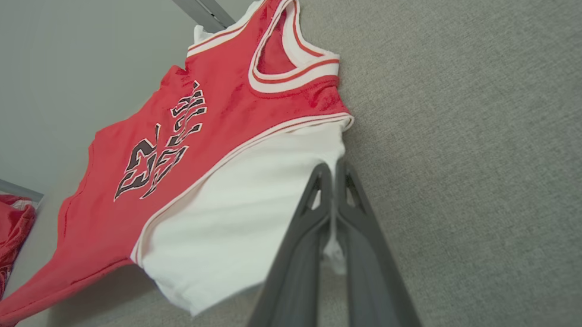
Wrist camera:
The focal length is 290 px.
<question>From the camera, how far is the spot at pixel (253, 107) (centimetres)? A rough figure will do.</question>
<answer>26 centimetres</answer>
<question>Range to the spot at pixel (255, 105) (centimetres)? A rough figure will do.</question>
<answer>26 centimetres</answer>
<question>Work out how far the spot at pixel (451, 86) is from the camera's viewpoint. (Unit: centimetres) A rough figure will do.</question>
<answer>17 centimetres</answer>
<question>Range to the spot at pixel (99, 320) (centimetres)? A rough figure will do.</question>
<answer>30 centimetres</answer>
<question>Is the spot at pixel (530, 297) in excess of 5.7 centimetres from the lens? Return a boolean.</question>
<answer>true</answer>
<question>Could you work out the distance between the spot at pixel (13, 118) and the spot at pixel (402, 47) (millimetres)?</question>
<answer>1154 millimetres</answer>
